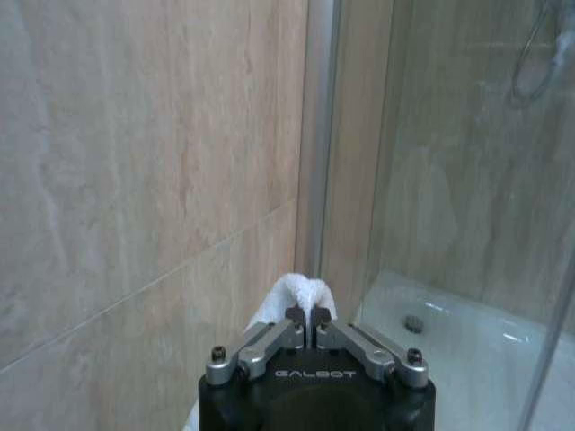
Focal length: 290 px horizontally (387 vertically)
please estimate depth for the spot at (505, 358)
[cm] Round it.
Looks like 43cm.
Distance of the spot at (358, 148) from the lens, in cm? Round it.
Depth: 48cm.
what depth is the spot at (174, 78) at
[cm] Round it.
It's roughly 25cm from the lens.
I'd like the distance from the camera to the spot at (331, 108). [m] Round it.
Estimated at 0.46m.
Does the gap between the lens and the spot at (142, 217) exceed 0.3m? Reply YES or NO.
NO
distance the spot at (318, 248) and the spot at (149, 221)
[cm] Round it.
About 30cm.
